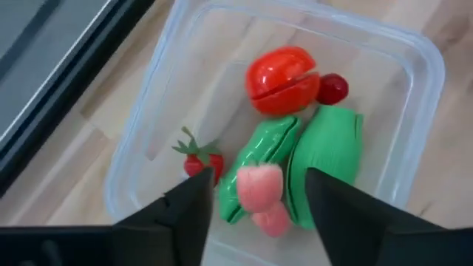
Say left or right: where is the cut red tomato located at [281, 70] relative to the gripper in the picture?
Right

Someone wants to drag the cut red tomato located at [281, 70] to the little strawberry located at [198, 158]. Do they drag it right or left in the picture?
Left

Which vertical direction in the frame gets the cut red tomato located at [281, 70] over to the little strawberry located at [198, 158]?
Down

